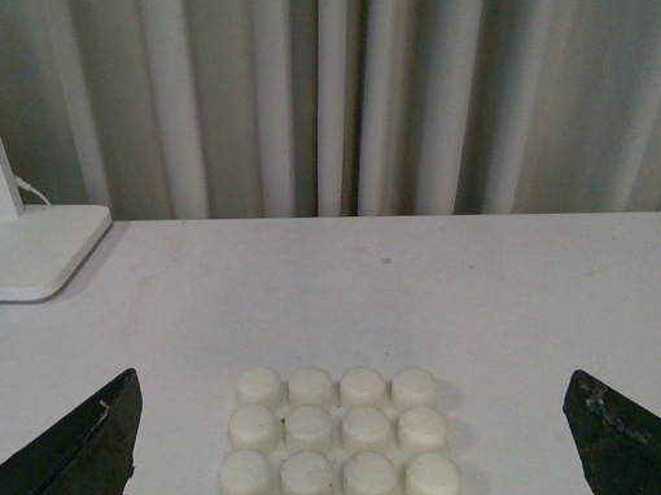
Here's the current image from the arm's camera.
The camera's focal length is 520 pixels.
**Question:** Checking: how far is the surface at (618, 193) from my camera right now, in cm?
**Answer:** ~58.5 cm

**Question:** How far away from the viewer does the surface at (153, 261) sit, in cm?
**Answer:** ~47.1 cm

**Question:** please estimate depth for the surface at (166, 262)
Report lengths in cm.
**Answer:** ~46.9 cm

**Question:** Could you estimate how far the surface at (660, 36) is from the camera, in cm?
**Answer:** ~51.0 cm

**Question:** what is distance of the surface at (171, 458) to the camera
Report lengths in cm.
**Answer:** ~28.2 cm

**Question:** dist the surface at (166, 262) to the surface at (171, 458), in cm?
**Answer:** ~22.4 cm

